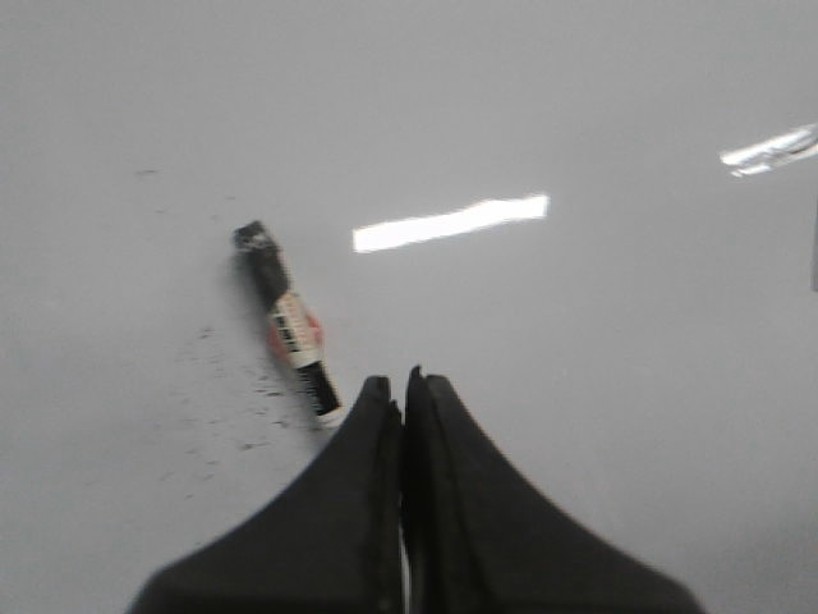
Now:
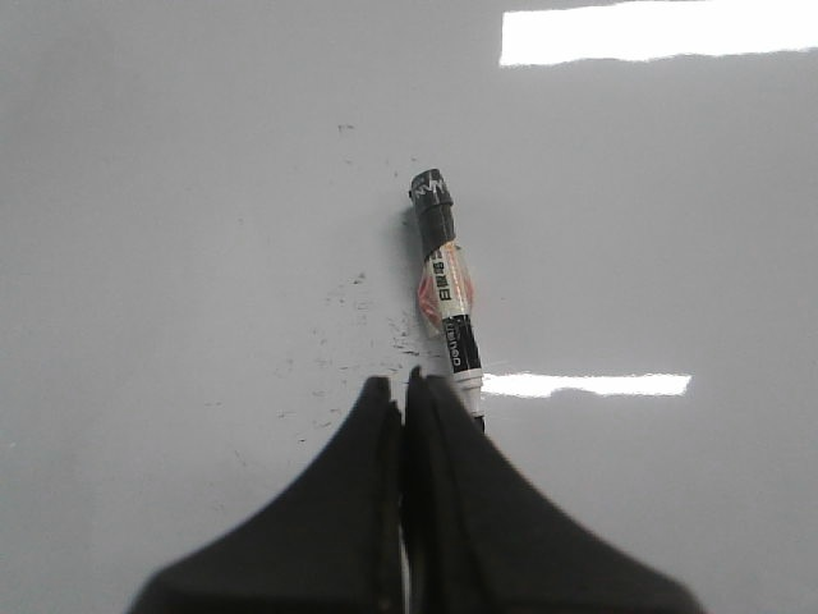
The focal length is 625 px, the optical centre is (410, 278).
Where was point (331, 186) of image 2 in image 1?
[151, 243]
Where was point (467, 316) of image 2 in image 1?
[319, 363]
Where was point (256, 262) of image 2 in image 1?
[91, 340]
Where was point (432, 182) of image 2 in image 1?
[258, 236]
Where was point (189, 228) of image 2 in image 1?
[6, 318]
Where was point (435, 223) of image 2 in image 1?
[268, 280]
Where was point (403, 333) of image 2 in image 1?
[261, 377]
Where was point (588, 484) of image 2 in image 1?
hidden
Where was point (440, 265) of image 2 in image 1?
[281, 319]
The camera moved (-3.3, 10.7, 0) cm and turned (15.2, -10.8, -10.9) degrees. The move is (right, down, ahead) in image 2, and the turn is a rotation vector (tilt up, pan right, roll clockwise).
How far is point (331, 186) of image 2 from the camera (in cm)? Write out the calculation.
Same point in image 1: (151, 243)
Lens distortion: small
Without the rotation = (151, 243) rotated by (-15.2, 10.8, 10.9) degrees = (274, 372)
Parallax in y = 372 - 186 = 186 px
Pixels from centre = 372 - 278 = 94 px
Depth = (focal length * move down - pixels from centre * move ahead) / parallax = (625 * 10.7 - 94 * 0) / 186 = (6687.5 - 0) / 186 = 6687.5 / 186 = 36.0 cm
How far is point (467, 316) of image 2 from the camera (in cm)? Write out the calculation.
Same point in image 1: (319, 363)
Lens distortion: small
Without the rotation = (319, 363) rotated by (-15.2, 10.8, 10.9) degrees = (403, 531)
Parallax in y = 531 - 316 = 215 px
Pixels from centre = 531 - 278 = 253 px
Depth = (focal length * move down - pixels from centre * move ahead) / parallax = (625 * 10.7 - 253 * 0) / 215 = (6687.5 - 0) / 215 = 6687.5 / 215 = 31.1 cm
